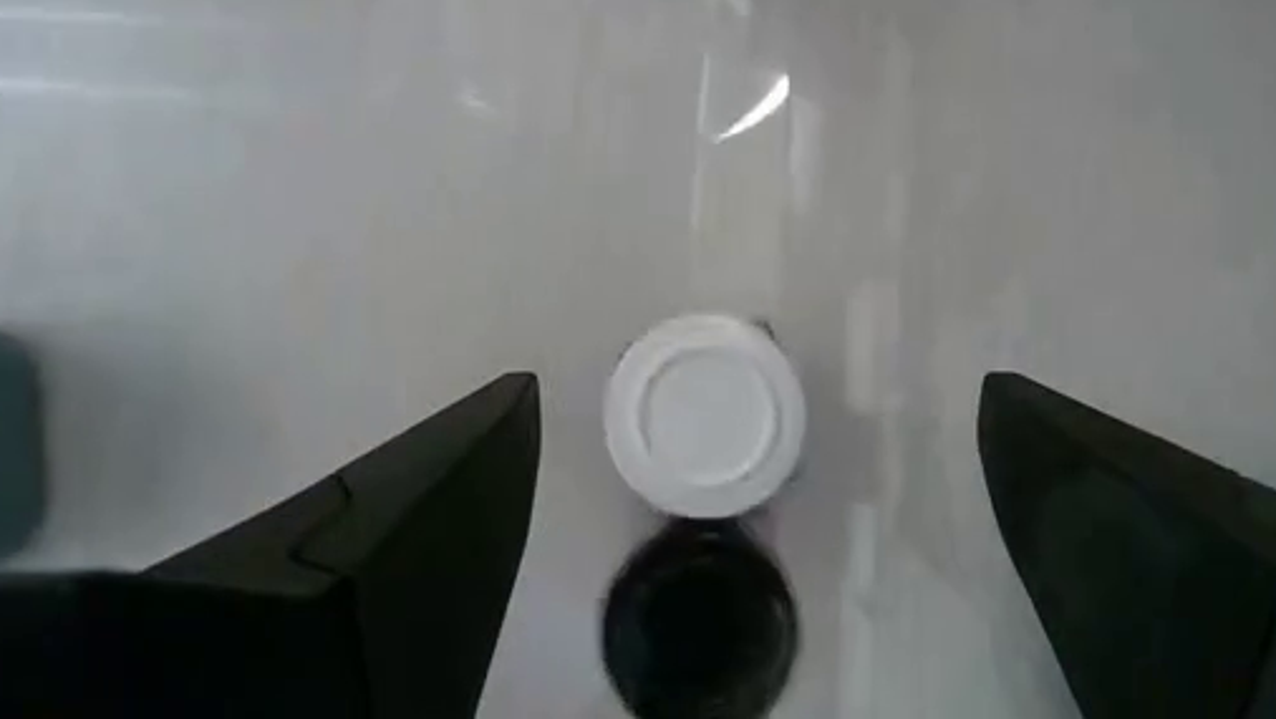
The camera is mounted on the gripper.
The z-distance from the camera to the lid at (702, 402) is 18.2cm.
In reality, the lid at (702, 402) is 4.4cm wide.
